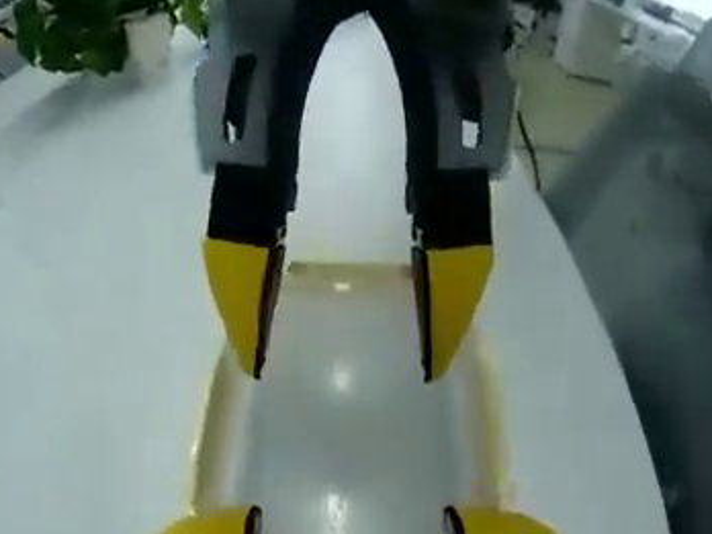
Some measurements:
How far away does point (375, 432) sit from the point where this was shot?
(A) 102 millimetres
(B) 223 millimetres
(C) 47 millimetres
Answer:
(B) 223 millimetres
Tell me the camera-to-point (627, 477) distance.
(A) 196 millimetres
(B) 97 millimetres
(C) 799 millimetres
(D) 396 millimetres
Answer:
(A) 196 millimetres
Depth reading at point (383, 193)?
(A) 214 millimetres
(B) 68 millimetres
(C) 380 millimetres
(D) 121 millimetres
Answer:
(C) 380 millimetres
